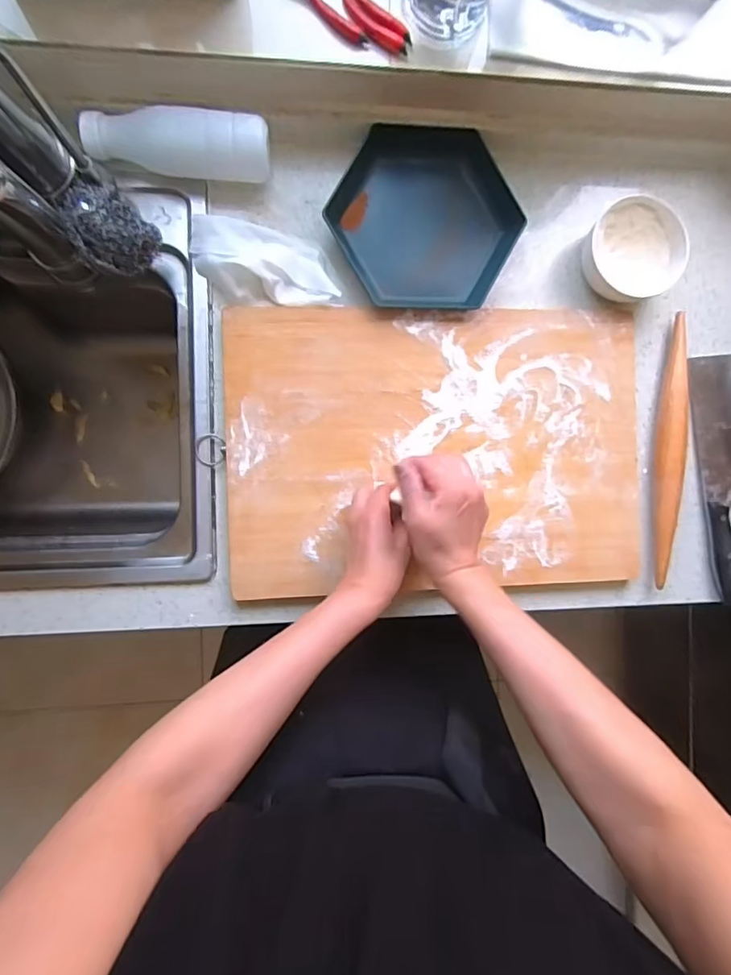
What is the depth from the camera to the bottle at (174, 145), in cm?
52.4
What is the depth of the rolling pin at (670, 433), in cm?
60.4
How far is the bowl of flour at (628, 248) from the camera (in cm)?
59.0
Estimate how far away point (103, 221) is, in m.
0.47
